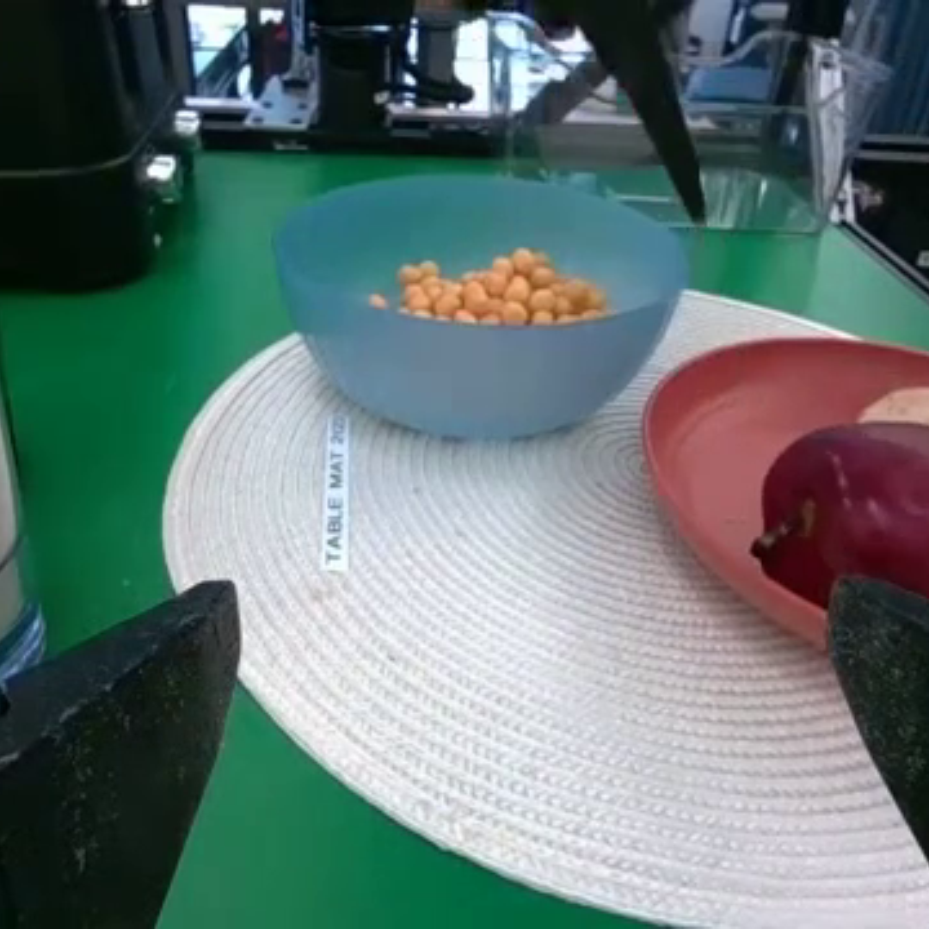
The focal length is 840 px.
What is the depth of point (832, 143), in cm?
56.2
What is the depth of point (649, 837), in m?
0.210
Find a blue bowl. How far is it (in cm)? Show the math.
Location: (465, 383)
Opposite edges: (287, 307), (674, 307)
Span in pixels = 674 - 287 = 387 px
True span ≈ 14.9 cm
Distance = focal length * true span / span in pixels = 840 * 14.9 / 387 = 32.3 cm
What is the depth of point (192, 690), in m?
0.091
